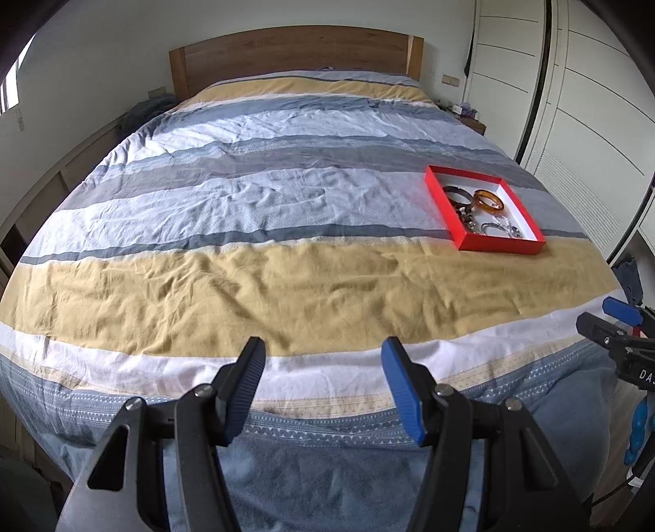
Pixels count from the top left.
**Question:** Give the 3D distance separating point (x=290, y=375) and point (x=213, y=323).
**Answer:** about 10.6 cm

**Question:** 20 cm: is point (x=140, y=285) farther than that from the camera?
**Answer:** yep

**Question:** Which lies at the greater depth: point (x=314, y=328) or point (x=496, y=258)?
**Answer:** point (x=496, y=258)

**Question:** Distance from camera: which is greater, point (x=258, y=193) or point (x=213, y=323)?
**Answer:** point (x=258, y=193)

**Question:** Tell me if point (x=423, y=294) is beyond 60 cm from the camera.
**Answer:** nope

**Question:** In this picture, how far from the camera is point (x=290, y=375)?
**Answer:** about 22.9 cm

